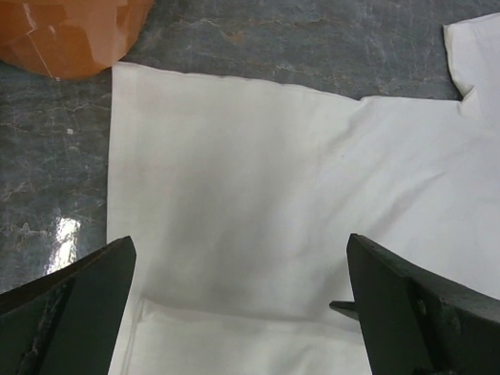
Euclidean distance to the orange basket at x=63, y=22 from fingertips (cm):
15
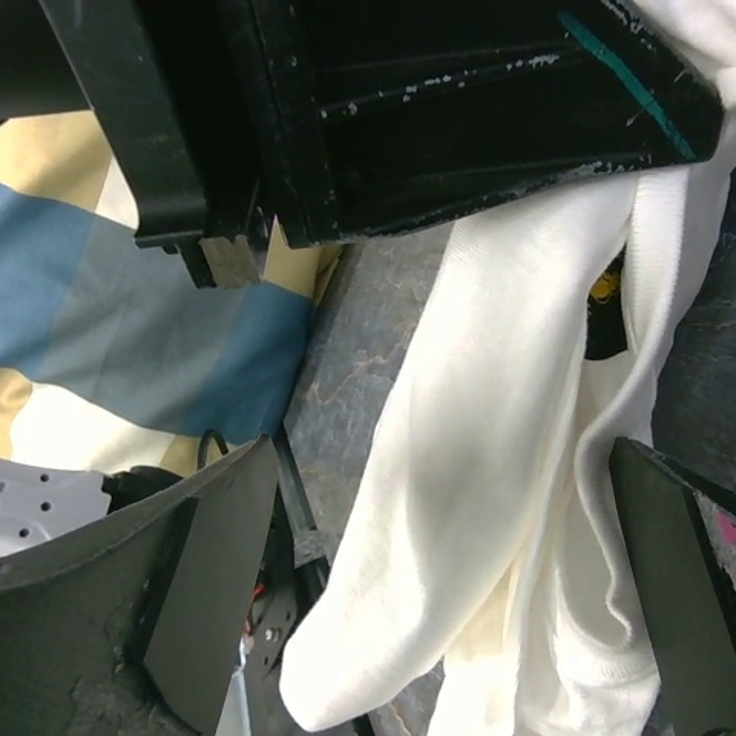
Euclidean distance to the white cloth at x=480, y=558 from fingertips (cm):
3
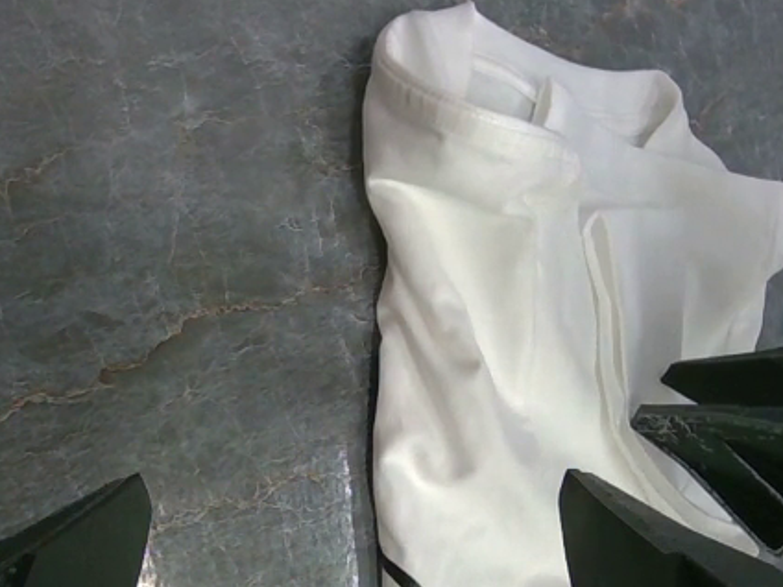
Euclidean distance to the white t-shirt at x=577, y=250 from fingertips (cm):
21
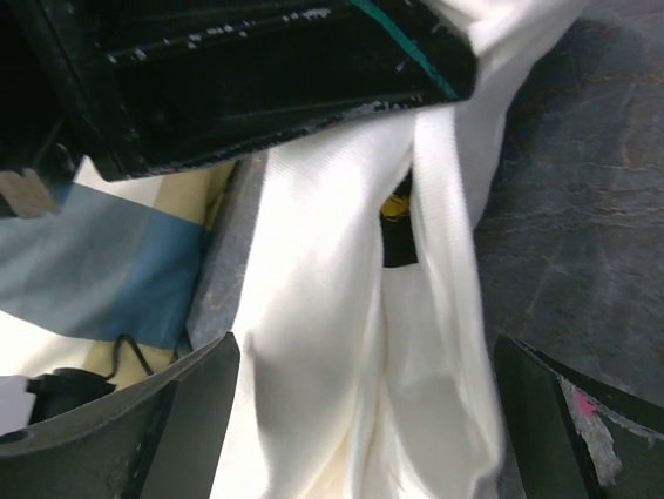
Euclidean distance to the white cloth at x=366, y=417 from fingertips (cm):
2
